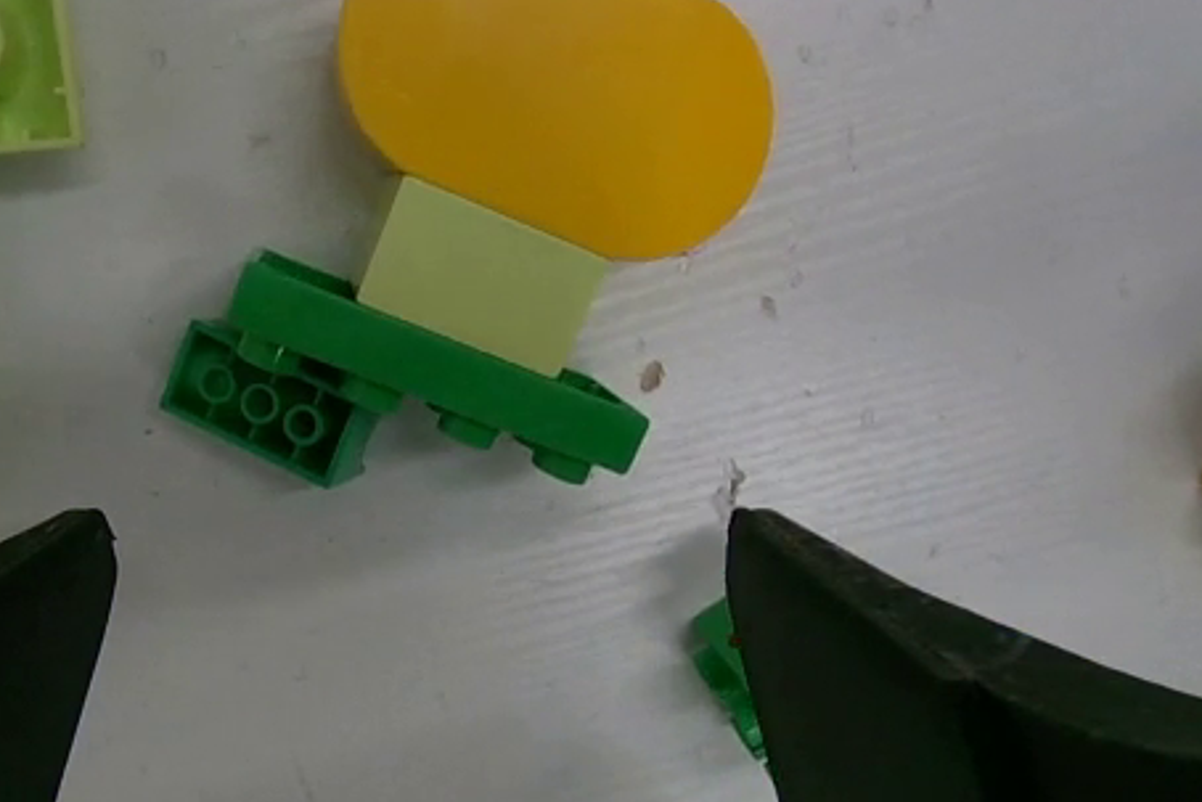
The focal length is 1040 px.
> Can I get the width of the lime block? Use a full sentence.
Side to side, the width of the lime block is about 1.9 cm.
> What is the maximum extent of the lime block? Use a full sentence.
The longest measurement of the lime block is around 3.1 cm.
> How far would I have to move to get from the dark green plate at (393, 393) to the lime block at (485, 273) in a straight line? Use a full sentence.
The distance separating the dark green plate and the lime block is roughly 2.2 cm.
